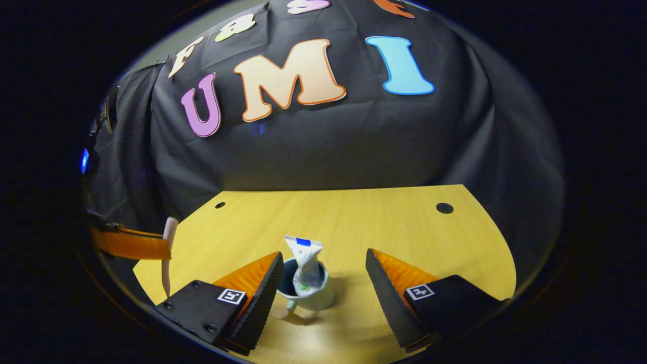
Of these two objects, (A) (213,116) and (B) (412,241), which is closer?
(B) (412,241)

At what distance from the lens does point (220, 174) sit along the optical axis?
2.134 ft

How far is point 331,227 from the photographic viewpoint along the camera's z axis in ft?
1.350

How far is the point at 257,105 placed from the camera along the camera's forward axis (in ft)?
1.549

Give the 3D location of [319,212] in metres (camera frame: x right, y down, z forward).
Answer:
(-0.016, 0.090, 0.484)

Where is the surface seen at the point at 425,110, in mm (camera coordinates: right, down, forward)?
(311, -261, 373)

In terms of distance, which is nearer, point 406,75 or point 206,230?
point 406,75

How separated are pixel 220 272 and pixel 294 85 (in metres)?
0.648

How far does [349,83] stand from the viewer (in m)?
0.392

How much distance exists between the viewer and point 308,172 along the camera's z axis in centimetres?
58.8

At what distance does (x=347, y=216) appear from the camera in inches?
17.51

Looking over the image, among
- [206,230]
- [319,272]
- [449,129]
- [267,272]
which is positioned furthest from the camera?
[206,230]

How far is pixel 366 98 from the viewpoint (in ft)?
1.333

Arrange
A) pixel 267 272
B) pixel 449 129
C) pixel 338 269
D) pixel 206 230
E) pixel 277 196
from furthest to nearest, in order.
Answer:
1. pixel 277 196
2. pixel 206 230
3. pixel 449 129
4. pixel 338 269
5. pixel 267 272

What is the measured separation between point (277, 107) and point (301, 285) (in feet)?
1.821

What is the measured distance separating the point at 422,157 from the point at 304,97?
1.456 ft

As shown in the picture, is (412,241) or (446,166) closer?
(412,241)

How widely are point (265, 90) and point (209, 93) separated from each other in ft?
0.822

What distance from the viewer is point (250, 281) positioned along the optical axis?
85 mm

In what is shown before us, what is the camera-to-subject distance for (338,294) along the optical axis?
226 millimetres

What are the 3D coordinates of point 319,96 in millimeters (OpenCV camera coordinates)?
(-16, -315, 434)

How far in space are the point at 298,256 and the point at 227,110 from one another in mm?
627

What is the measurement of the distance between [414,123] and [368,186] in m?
0.296
